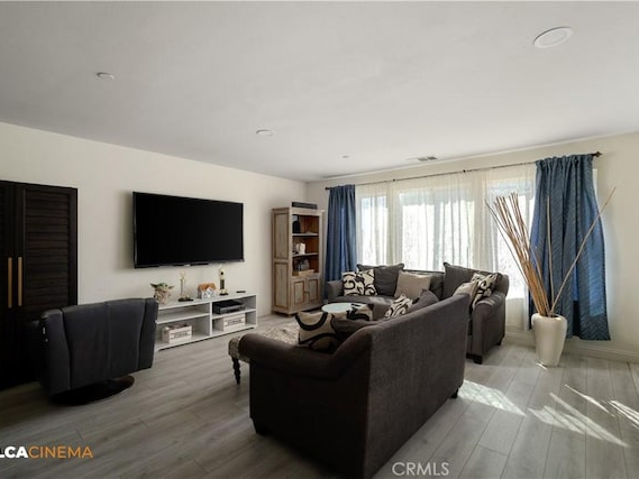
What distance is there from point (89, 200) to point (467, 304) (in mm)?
3914

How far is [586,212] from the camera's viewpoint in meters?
3.46

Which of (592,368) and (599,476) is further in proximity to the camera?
(592,368)

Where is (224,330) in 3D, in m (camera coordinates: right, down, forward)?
(-1.29, 1.23, 4.30)

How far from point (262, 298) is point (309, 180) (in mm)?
2371

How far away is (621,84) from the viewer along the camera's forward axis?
2281 millimetres

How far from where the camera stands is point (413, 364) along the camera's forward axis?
6.25ft

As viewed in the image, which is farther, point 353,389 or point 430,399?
point 430,399

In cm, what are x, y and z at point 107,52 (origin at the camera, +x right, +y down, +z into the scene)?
(-124, -109, 185)

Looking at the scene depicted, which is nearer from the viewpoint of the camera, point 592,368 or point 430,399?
point 430,399

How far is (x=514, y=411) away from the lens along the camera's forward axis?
7.83 feet

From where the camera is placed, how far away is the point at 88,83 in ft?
7.26

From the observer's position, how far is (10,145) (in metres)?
2.96

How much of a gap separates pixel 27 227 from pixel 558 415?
179 inches

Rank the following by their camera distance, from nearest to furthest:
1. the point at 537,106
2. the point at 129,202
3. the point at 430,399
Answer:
the point at 430,399
the point at 537,106
the point at 129,202

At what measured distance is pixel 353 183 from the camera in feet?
18.3

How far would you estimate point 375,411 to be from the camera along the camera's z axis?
1.61m

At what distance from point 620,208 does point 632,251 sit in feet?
1.57

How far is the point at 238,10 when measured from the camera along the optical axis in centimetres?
152

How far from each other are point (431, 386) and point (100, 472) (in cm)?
204

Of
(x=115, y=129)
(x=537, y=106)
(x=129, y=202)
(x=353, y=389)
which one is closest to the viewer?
(x=353, y=389)

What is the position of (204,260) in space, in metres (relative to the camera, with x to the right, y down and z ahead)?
(-1.56, 0.29, 4.33)

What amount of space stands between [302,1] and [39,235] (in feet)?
9.83
